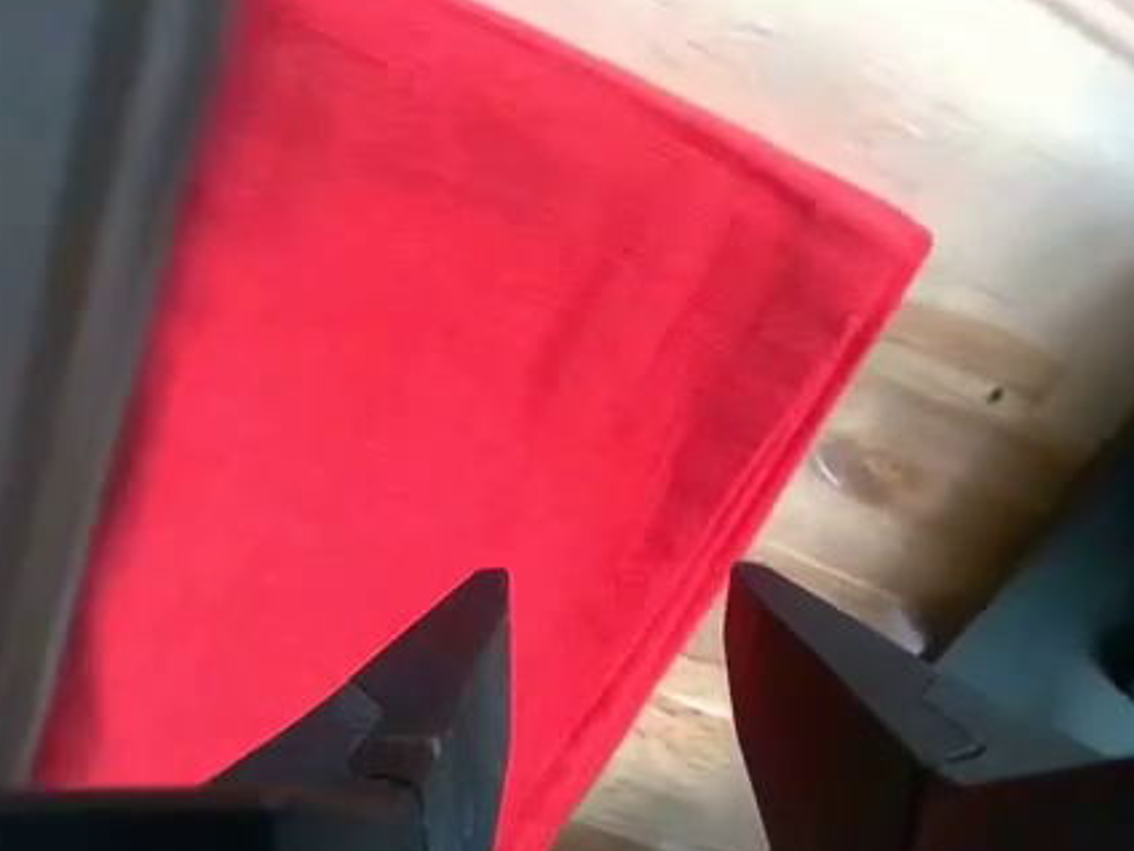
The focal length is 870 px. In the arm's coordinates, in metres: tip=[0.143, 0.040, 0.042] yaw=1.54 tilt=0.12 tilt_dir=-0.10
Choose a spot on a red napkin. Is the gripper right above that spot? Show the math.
Red napkin: pixel (525, 311)
Spot straight below the gripper: (591, 408)
Offset right in the picture ≈ -0.013 m
Offset up in the picture ≈ 0.018 m
Picture right, in the arm's axes = (cos(yaw), sin(yaw)) = (cos(1.54), sin(1.54)) = (0.031, 1.000)
Picture up, in the arm's axes = (-sin(yaw), cos(yaw)) = (-1.000, 0.031)
Move = offset right * picture right + offset up * picture up = -0.013 * (0.031, 1.000) + 0.018 * (-1.000, 0.031) = (-0.018, -0.012) m
Target = tip + move = (0.143, 0.040) + (-0.018, -0.012) = (0.125, 0.028) m
Length of the move = sqrt((-0.018)^2 + (-0.012)^2) = 0.022 m
Lined up (within 0.02 m)? 0.022 >= 0.02, so no
